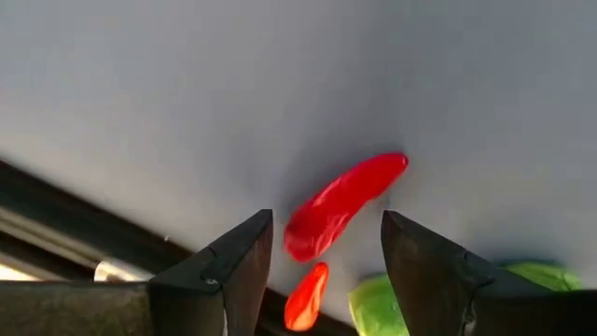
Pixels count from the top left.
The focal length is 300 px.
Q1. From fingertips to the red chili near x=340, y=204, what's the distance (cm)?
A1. 0.9cm

